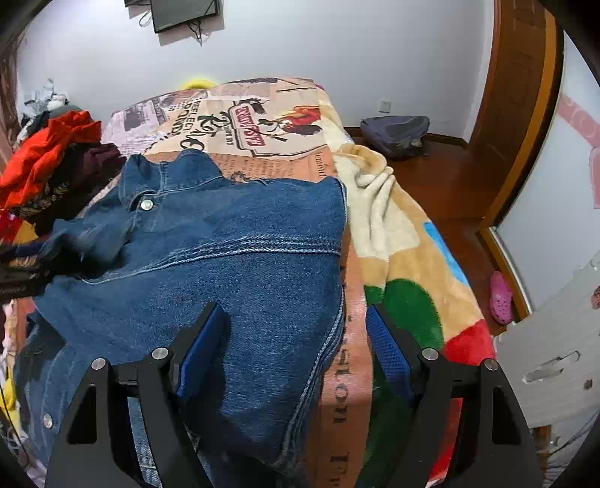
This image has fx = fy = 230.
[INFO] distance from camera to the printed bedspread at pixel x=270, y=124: 491mm
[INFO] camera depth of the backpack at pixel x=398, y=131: 1132mm
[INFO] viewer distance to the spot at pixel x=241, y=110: 529mm
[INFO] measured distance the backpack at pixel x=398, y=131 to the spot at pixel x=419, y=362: 1413mm
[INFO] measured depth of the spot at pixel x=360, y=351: 125mm
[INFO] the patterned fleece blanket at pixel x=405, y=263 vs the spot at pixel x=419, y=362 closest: the spot at pixel x=419, y=362
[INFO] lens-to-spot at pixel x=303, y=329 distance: 115mm
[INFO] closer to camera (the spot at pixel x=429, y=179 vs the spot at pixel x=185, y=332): the spot at pixel x=185, y=332
